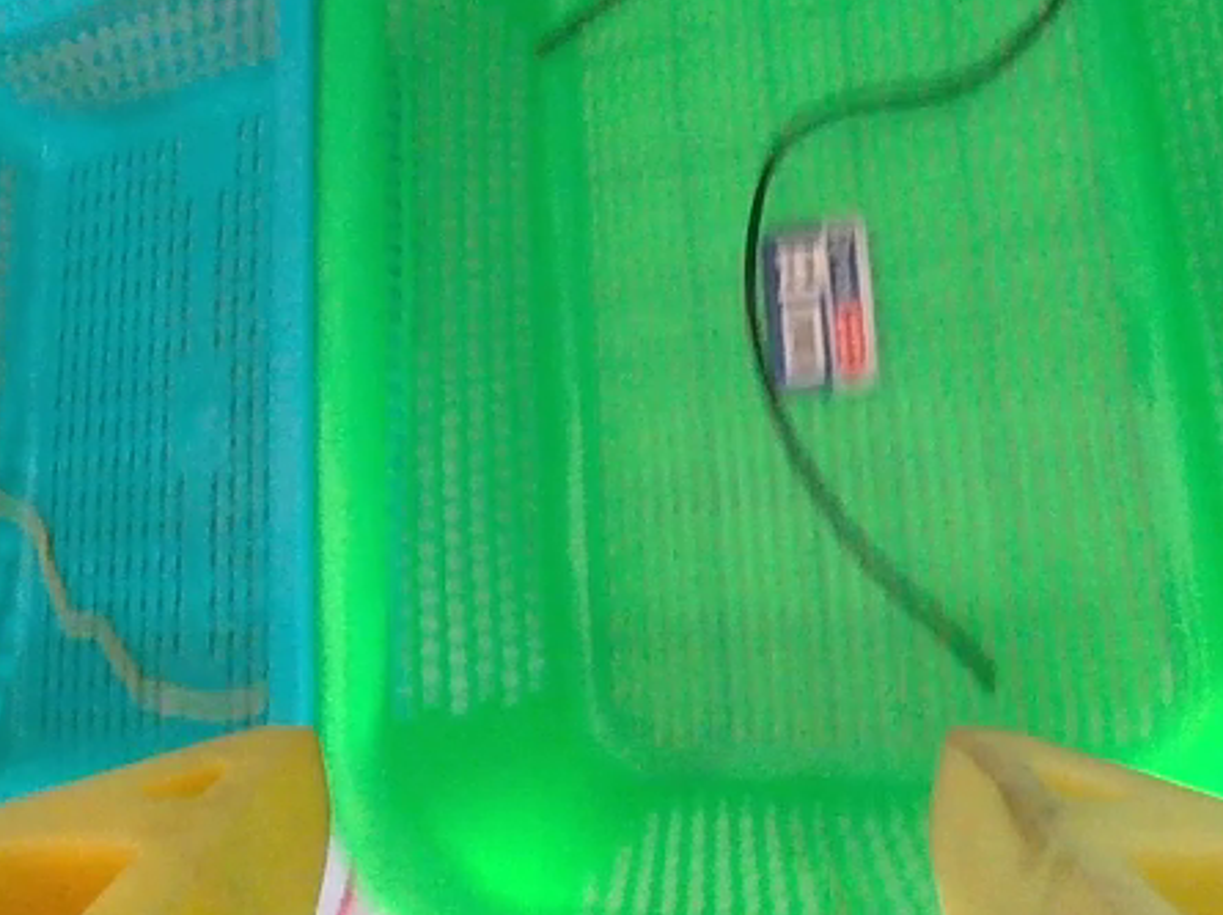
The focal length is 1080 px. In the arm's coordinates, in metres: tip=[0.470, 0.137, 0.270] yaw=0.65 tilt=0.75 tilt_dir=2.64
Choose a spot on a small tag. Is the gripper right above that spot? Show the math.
Small tag: pixel (814, 309)
Going straight down, the gripper lands at: (926, 665)
Error right in the picture ≈ -0.030 m
Error up in the picture ≈ 0.113 m
Picture right, in the arm's axes = (cos(yaw), sin(yaw)) = (cos(0.65), sin(0.65)) = (0.796, 0.605)
Picture up, in the arm's axes = (-sin(yaw), cos(yaw)) = (-0.605, 0.796)
Move = error right × picture right + error up × picture up = -0.030 × (0.796, 0.605) + 0.113 × (-0.605, 0.796) = (-0.092, 0.072) m
Goal = tip + move = (0.470, 0.137) + (-0.092, 0.072) = (0.378, 0.209) m
Length of the move = √((-0.092)² + 0.072²) = 0.117 m
Lined up (within 0.02 m)? 0.117 ≥ 0.02, so no
